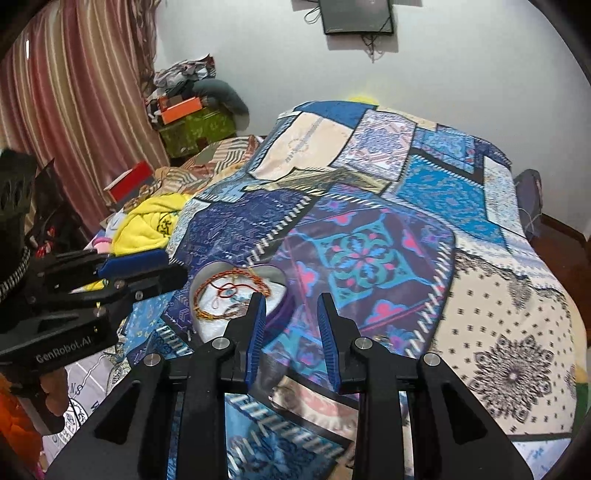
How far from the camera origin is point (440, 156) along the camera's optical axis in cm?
48.3

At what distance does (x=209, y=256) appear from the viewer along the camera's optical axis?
28.2 cm

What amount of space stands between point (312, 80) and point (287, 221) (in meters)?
1.357

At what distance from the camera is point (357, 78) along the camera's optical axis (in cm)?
105.4

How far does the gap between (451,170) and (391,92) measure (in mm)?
912

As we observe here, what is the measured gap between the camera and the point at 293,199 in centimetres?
33.5

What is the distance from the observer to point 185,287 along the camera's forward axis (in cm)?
25.9

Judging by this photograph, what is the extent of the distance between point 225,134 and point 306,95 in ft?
2.296

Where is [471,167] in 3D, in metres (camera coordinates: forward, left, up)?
(0.443, -0.499, 0.208)

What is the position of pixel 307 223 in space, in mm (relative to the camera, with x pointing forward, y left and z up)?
(287, -25, 26)

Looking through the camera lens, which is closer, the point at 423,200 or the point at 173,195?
the point at 423,200

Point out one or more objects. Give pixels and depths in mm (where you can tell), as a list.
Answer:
- patchwork bedspread (373, 254): 239 mm
- thin red thread bracelet (225, 288)

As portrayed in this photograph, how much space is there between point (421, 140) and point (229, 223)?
0.564m

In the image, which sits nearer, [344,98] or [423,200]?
[423,200]

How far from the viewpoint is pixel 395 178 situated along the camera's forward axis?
0.468 meters

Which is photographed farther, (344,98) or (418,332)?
(344,98)

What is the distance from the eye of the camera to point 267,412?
0.151 m

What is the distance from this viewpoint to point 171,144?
4.877 feet
